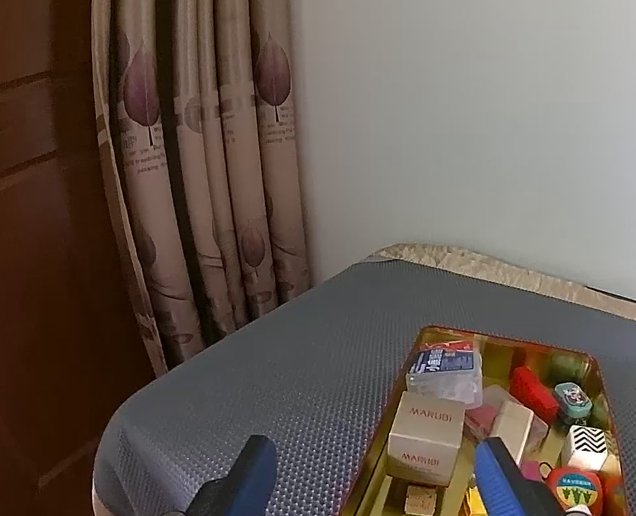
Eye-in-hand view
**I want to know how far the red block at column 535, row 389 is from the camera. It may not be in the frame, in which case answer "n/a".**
about 31.2 cm

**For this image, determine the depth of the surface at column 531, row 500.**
about 6.7 cm

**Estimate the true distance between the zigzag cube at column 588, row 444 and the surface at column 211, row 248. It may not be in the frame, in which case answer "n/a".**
about 74.5 cm

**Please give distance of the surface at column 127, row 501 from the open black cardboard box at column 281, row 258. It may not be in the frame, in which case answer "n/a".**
n/a

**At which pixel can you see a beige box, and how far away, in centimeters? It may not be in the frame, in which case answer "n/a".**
column 423, row 439, 22.9 cm

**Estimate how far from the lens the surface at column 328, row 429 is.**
about 33.9 cm

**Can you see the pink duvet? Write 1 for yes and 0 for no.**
0

